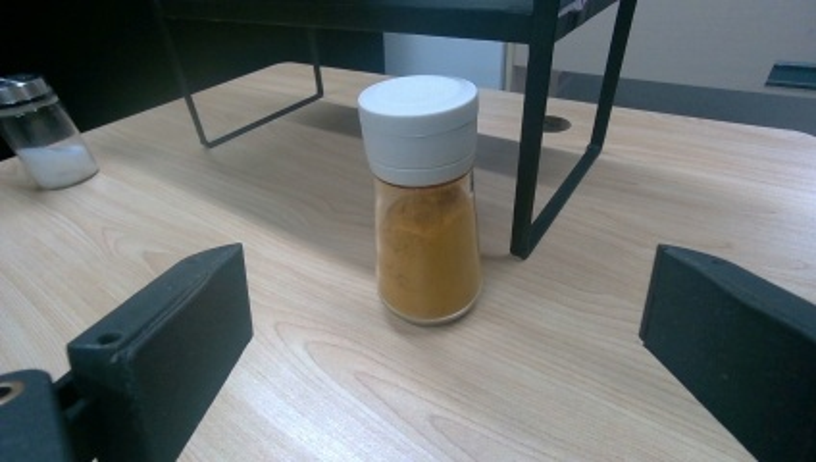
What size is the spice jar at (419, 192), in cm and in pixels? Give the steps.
True size: about 15.2 cm
Edges: (417, 76), (422, 322)
Size in the image = sqrt((422 - 417)^2 + (322 - 76)^2) = 246 px
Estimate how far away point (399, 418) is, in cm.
23.2
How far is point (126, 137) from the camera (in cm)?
60.1
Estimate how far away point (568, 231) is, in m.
0.358
